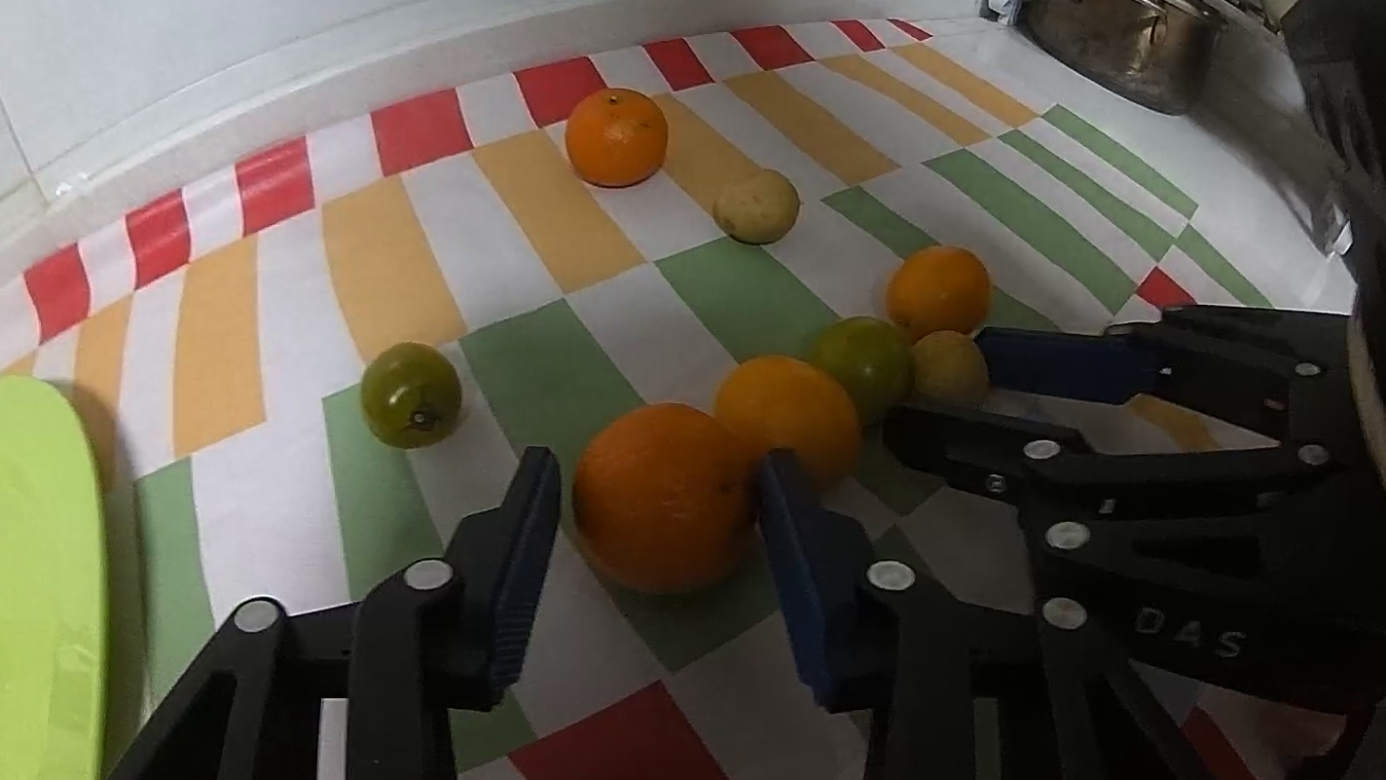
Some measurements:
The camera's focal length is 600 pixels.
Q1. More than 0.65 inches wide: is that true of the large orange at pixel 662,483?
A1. yes

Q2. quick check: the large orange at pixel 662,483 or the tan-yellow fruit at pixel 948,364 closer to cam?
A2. I'd say the large orange.

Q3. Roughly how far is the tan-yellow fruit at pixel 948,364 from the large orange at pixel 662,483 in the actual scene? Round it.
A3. Approximately 3 inches.

